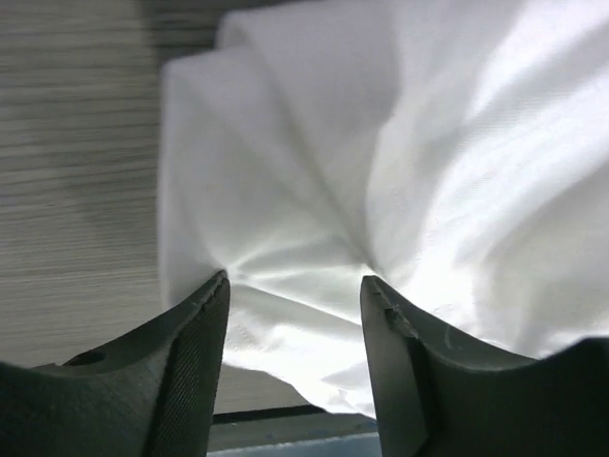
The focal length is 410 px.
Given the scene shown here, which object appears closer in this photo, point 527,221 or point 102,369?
point 102,369

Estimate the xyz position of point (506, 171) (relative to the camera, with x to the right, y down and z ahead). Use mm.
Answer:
(58, -17, 116)

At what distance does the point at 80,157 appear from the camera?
0.322 feet

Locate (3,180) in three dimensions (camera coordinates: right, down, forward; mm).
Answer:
(-75, -12, 101)

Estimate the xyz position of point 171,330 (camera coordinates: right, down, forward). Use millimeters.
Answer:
(-30, 23, 92)

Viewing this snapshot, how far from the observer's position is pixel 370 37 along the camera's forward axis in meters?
0.08

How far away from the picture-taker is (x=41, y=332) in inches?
6.78

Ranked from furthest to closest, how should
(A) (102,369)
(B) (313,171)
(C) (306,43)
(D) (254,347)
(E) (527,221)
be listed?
(D) (254,347), (E) (527,221), (B) (313,171), (C) (306,43), (A) (102,369)

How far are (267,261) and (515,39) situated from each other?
9.7 cm

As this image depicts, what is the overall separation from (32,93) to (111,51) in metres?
0.02

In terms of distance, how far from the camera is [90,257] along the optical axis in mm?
131

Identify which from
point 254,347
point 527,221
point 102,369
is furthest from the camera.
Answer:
point 254,347

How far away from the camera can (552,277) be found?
0.15 m

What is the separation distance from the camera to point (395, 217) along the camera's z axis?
0.416ft

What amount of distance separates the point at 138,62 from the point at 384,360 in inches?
3.61

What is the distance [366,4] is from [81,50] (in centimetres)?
5.5

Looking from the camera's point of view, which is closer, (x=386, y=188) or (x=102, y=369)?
(x=102, y=369)

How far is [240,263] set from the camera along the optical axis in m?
0.14

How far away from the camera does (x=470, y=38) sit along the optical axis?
84 mm

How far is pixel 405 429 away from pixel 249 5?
0.09 metres

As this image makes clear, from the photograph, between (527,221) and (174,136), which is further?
(527,221)

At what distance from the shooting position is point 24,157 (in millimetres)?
96
